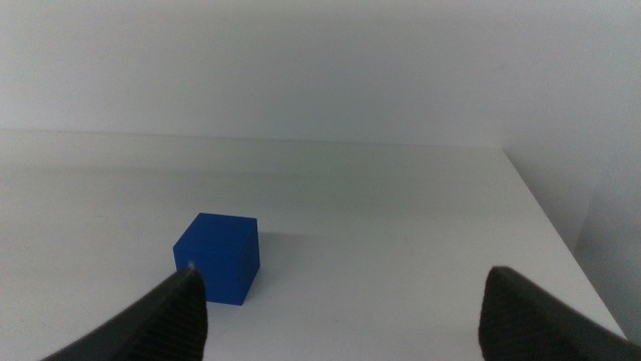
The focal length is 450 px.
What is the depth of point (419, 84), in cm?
59.8
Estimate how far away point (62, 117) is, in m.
0.659
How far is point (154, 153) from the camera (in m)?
0.608
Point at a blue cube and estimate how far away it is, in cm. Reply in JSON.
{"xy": [216, 245], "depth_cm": 34.4}
